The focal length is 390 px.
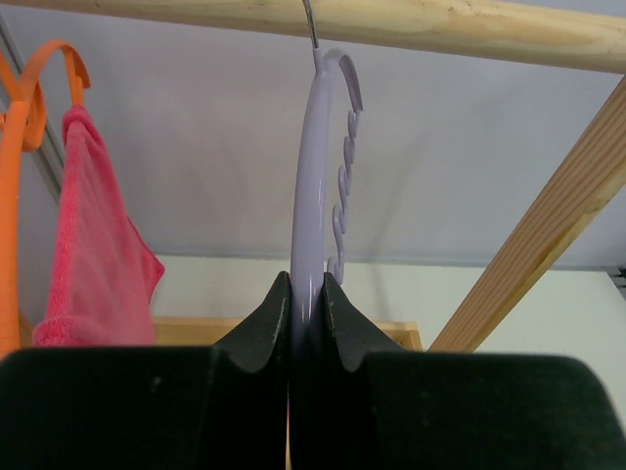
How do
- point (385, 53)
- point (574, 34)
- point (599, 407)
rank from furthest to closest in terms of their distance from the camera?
point (385, 53) → point (574, 34) → point (599, 407)

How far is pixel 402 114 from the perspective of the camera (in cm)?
56.7

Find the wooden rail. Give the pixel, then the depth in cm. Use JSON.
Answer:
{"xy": [469, 27], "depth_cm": 20.2}

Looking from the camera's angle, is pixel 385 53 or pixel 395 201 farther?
pixel 395 201

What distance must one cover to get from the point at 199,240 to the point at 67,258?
1.586 feet

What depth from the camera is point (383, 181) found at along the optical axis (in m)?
0.664

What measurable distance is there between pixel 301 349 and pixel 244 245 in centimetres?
67.0

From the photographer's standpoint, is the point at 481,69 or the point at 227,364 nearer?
the point at 227,364

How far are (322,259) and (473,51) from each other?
0.533ft

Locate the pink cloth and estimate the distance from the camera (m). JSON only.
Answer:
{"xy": [94, 245], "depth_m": 0.323}

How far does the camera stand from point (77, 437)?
0.099 ft

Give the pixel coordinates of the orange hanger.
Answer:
(22, 108)

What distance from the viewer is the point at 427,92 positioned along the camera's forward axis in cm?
54.2

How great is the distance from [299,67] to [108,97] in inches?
10.48

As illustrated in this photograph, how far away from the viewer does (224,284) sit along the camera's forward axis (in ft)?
2.435

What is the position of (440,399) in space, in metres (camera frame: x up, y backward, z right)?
(-0.014, -0.032, 0.011)

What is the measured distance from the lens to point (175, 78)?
1.667 ft

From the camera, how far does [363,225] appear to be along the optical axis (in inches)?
29.30

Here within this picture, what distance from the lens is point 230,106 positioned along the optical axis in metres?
0.543

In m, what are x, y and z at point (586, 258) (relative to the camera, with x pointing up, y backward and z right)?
(-0.051, -0.878, 0.630)
